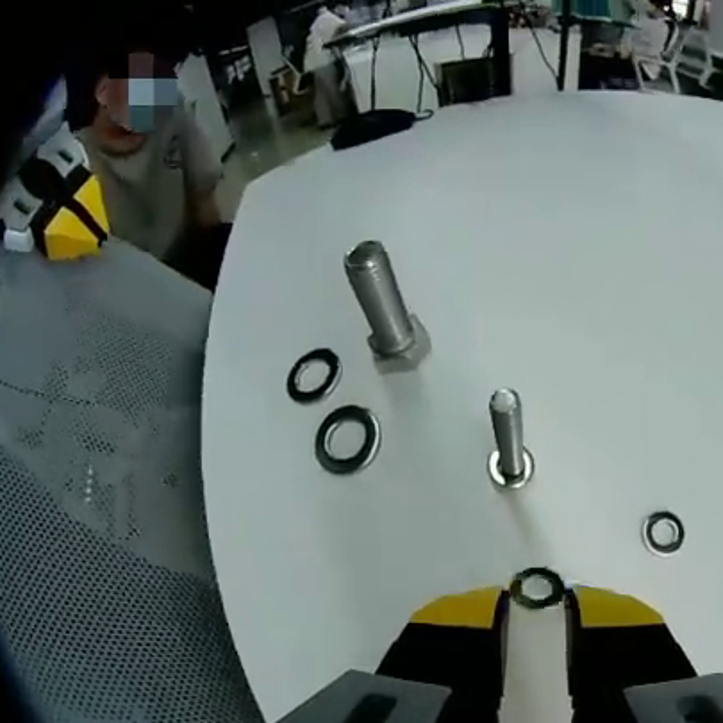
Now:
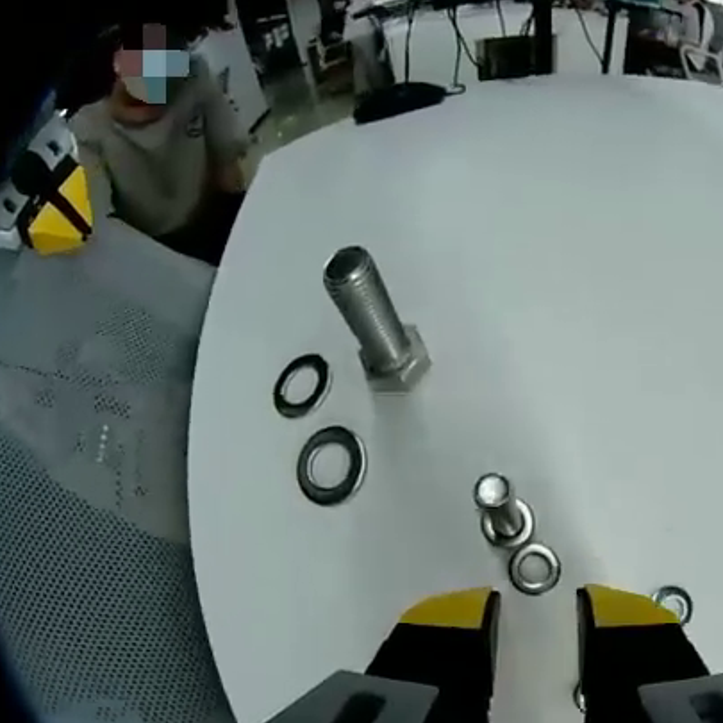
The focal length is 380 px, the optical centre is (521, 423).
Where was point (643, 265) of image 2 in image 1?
[608, 255]
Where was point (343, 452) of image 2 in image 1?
[358, 426]
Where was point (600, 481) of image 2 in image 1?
[587, 430]
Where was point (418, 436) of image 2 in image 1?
[425, 407]
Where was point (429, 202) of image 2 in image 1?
[415, 215]
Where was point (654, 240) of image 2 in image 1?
[617, 234]
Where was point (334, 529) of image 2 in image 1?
[351, 498]
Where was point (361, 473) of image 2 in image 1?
[375, 443]
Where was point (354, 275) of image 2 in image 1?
[370, 264]
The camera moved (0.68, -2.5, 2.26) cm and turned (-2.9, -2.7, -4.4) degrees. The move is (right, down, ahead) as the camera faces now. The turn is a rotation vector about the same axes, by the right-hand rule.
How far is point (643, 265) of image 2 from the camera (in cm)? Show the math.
Match in image 1: (608, 255)
Lens distortion: too large to triangulate
Estimated depth ≈ 19.2 cm
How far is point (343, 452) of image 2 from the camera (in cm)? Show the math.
Match in image 1: (358, 426)
Lens distortion: too large to triangulate
Estimated depth ≈ 15.3 cm
